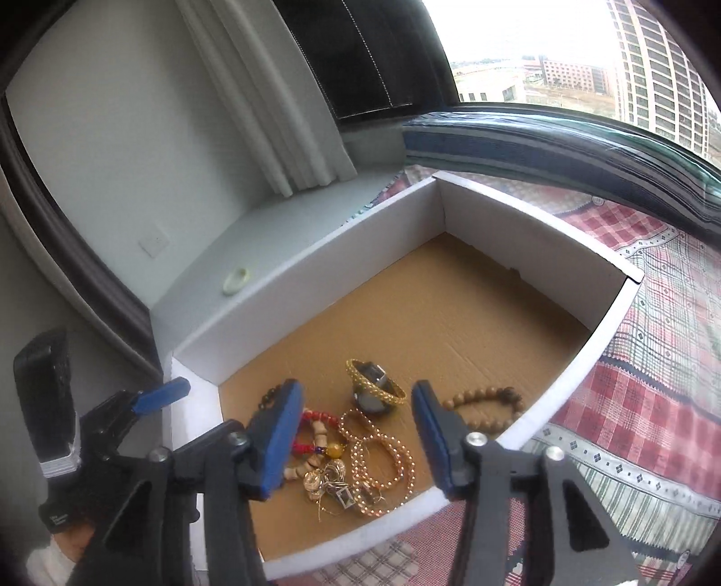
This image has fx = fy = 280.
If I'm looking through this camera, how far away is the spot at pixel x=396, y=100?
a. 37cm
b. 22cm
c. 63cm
c.

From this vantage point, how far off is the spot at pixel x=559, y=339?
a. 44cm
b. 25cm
b.

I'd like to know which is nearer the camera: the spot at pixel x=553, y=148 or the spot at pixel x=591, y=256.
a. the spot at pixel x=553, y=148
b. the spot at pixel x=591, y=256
b.

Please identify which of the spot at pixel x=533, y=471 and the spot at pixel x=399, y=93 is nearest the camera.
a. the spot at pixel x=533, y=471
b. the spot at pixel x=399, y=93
a.

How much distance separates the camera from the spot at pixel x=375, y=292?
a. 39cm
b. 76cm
a.

